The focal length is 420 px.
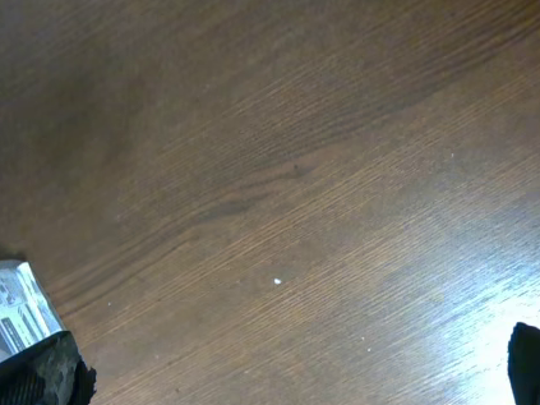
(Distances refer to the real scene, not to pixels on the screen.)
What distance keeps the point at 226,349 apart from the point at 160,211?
0.12 meters

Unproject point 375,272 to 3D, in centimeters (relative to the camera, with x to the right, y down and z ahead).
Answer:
(8.1, 5.3, 31.3)

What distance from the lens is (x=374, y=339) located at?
0.31 metres

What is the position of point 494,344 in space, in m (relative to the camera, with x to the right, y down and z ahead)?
(0.170, 0.107, 0.308)

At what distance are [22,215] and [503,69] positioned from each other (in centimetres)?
38.9

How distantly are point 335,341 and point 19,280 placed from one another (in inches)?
9.41

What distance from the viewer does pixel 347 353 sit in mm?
314

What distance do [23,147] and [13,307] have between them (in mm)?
126

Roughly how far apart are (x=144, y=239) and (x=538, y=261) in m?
0.30

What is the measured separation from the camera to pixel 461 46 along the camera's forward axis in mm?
311

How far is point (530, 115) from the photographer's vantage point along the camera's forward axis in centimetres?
30.8

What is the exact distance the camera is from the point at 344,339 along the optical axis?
1.030 feet

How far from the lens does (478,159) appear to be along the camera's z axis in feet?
1.02

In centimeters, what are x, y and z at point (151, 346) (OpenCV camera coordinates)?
(-9.2, 11.2, 32.2)

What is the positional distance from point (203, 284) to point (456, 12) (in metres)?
0.28

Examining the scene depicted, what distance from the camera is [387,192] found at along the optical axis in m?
0.31

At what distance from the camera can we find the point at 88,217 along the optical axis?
32.5 centimetres

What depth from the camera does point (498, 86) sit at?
309 mm
